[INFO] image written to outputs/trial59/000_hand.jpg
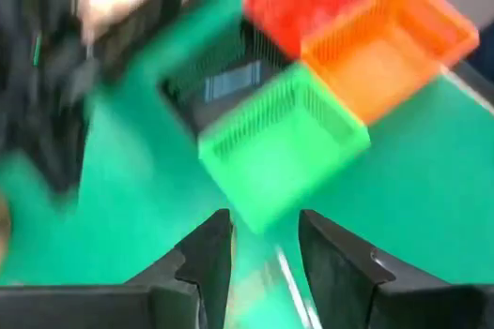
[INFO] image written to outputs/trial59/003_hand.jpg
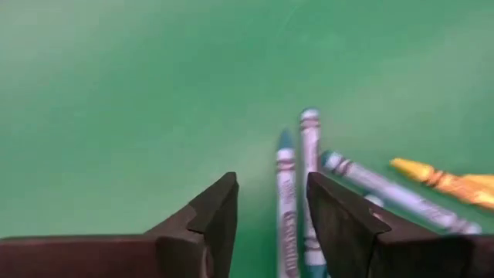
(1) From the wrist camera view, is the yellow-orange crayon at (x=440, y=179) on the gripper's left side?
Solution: no
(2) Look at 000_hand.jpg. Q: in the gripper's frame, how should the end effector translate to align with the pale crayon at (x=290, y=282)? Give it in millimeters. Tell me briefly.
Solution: Shift it 51 millimeters right and 181 millimeters down.
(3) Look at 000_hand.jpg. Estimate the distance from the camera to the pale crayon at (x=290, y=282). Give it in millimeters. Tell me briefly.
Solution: The camera is 345 millimeters from the pale crayon at (x=290, y=282).
